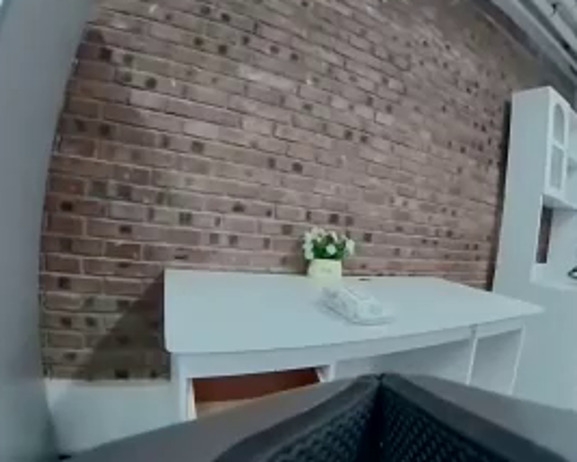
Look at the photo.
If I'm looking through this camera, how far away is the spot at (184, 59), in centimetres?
Estimated at 100.5 cm.

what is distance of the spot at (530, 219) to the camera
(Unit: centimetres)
Maybe 146.3 cm.

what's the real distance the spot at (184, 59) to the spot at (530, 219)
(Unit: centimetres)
It comes to 179.7 cm.

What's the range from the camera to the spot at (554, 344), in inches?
The depth is 50.0 in.

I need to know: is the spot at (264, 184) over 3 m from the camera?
no

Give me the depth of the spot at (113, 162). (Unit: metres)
I'd say 0.971 m.

